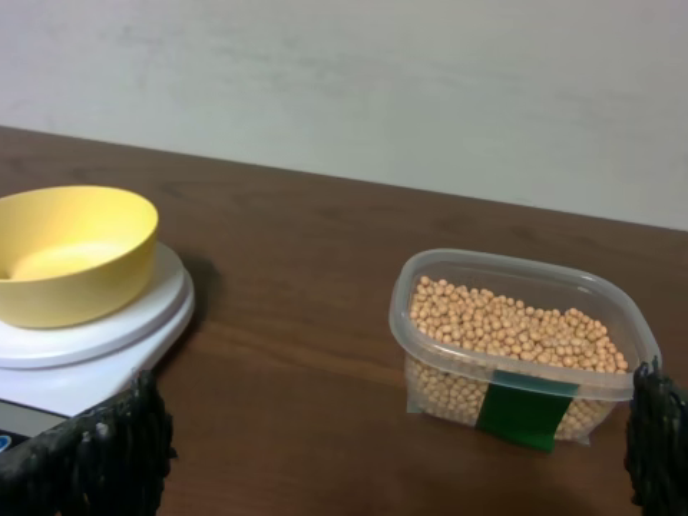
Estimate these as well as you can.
### After turning this image 90 degrees to the left, is the pale yellow bowl at <52, 251> in the top or bottom half? Answer in JSON.
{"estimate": "bottom"}

### Starting at the middle of the photo, does the path to the pale yellow bowl at <52, 251> head away from or towards the left border? Answer in JSON.
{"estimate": "towards"}

